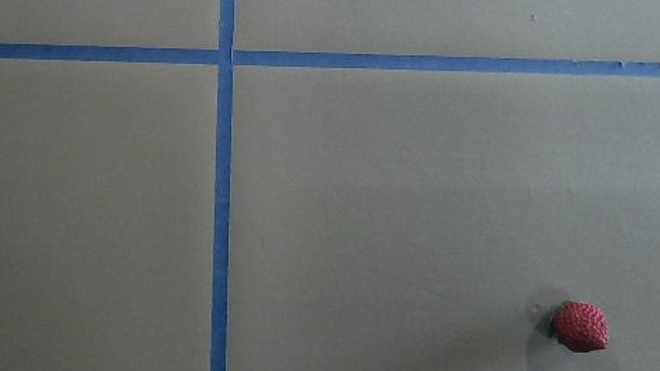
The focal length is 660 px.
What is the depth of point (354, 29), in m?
0.44
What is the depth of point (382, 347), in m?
0.43
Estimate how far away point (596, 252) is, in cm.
43.5
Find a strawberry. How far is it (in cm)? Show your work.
Location: (581, 324)
Edges: (580, 303), (580, 351)
Size in pixels = 351 - 303 = 48 px
Actual size: about 2.9 cm
Distance from the camera = focal length * actual size / size in pixels = 660 * 2.9 / 48 = 39.9 cm
